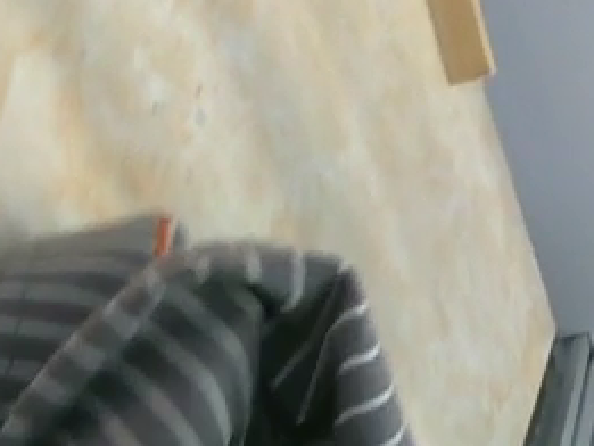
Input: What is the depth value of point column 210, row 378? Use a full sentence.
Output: The distance between the camera and point column 210, row 378 comes out to 0.131m.
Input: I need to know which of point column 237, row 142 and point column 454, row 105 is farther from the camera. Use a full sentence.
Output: In terms of distance to the camera, between point column 237, row 142 and point column 454, row 105 the larger belongs to point column 454, row 105.
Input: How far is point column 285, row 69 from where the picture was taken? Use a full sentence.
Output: The camera sees point column 285, row 69 at a depth of 0.344m.
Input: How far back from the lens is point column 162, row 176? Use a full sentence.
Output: Point column 162, row 176 is at a depth of 0.261m.
